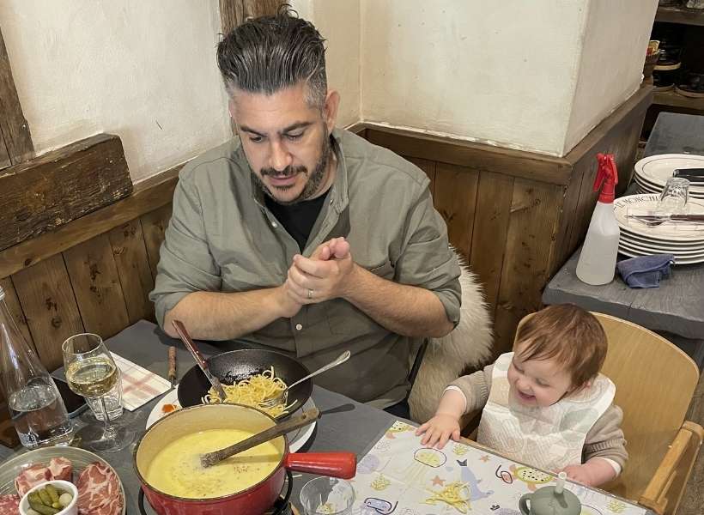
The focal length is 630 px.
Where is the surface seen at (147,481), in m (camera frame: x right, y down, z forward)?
(-0.28, 0.31, 0.86)

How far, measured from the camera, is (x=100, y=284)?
1599 millimetres

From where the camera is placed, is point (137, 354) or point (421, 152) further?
point (421, 152)

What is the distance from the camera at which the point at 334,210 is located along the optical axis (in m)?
1.53

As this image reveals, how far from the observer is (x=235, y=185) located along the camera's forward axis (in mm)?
1575

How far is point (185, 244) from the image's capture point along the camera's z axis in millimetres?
1553

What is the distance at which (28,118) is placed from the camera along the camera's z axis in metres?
1.37

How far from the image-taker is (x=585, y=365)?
135cm

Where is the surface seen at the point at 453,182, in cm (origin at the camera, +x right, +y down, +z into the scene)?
(35, -26, 221)

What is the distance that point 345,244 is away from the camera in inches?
51.9

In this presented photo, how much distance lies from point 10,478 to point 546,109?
1683 millimetres

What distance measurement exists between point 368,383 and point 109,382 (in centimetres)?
68

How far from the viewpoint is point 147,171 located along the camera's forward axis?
1685mm

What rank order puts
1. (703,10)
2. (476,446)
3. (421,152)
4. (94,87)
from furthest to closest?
(703,10), (421,152), (94,87), (476,446)

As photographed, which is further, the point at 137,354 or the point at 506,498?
the point at 137,354

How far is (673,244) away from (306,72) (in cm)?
133

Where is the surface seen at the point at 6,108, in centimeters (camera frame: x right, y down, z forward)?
(-71, -30, 129)

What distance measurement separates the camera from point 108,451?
1183mm

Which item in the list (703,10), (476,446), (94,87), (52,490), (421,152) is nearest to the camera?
(52,490)

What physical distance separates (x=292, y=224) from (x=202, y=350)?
0.38 m

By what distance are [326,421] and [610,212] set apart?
1185mm

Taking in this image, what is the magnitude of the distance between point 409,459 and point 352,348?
0.51 meters

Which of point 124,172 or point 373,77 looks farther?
point 373,77
